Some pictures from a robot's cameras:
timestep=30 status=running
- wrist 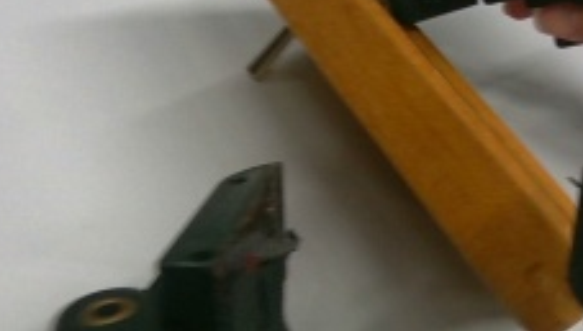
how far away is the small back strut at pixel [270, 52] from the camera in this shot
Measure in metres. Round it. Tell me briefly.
Estimated at 0.24 m.
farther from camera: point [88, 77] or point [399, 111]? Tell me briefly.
Probably point [88, 77].
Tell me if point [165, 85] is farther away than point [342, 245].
Yep
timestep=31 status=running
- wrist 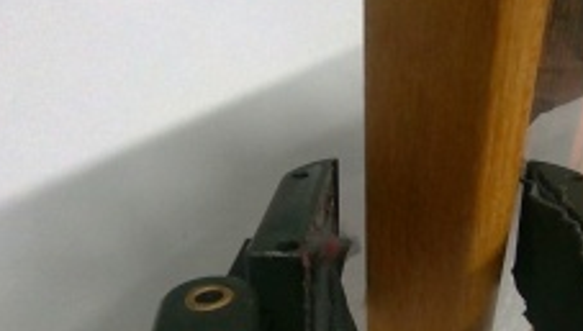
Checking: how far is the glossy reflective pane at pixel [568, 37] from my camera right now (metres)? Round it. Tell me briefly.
Its depth is about 0.10 m.
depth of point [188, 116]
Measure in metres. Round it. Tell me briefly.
Its depth is about 0.22 m.
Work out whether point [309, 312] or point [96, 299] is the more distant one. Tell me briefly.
Point [96, 299] lies farther out.
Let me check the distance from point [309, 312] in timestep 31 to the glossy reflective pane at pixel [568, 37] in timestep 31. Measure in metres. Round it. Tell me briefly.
~0.07 m
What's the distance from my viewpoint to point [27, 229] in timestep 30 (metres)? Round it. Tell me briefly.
About 0.18 m from the camera.
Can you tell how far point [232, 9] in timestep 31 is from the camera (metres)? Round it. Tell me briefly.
It's 0.27 m away.
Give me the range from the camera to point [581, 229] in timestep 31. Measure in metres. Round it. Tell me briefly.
About 0.07 m.
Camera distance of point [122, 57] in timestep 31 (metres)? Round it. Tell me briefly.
Somewhere near 0.23 m.
